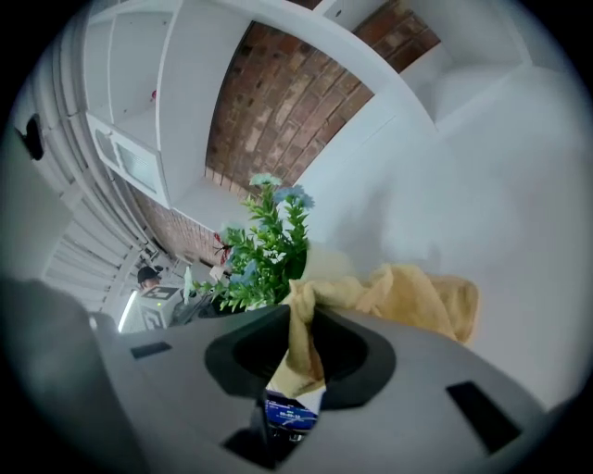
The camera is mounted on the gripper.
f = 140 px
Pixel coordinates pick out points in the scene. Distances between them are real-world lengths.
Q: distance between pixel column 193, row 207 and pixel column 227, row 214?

approximately 6.5 inches

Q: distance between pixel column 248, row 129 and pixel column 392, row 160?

approximately 22.0 inches

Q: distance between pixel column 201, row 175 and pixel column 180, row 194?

approximately 6.7 inches

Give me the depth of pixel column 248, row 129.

approximately 19.1 inches

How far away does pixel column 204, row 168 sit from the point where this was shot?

approximately 23.7 inches

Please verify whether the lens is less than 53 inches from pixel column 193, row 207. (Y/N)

Y

